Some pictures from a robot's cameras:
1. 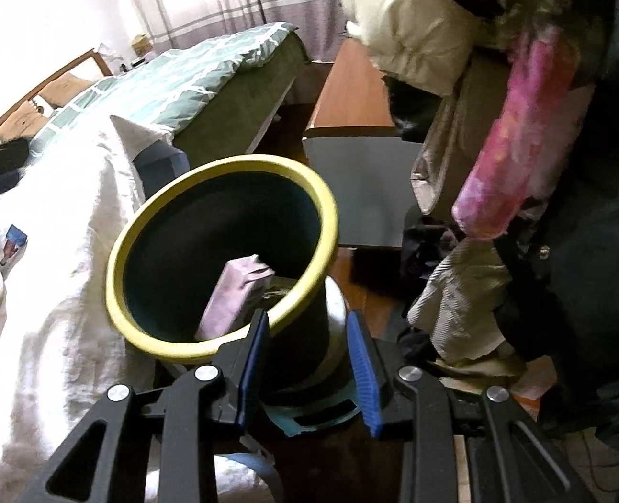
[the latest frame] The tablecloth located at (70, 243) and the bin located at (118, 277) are 6.1 cm apart.
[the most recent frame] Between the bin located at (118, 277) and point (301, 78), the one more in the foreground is the bin located at (118, 277).
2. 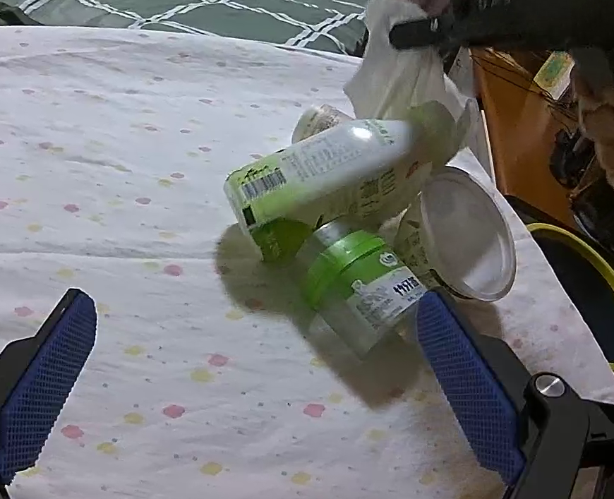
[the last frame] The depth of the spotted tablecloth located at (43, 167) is 25.7 cm.
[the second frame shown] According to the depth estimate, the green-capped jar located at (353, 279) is 22.6 cm from the camera.
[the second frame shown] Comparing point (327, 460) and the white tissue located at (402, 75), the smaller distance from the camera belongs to point (327, 460).
